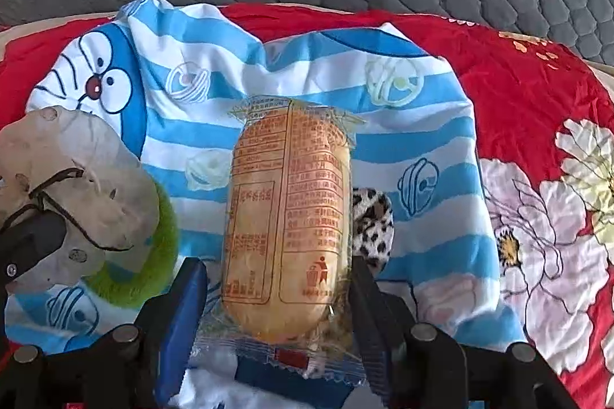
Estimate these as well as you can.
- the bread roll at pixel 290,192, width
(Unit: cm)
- 4.0 centimeters or so.
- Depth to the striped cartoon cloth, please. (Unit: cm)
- I'd say 23.9 centimeters.
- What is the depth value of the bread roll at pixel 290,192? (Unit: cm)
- 10.8 centimeters from the camera.
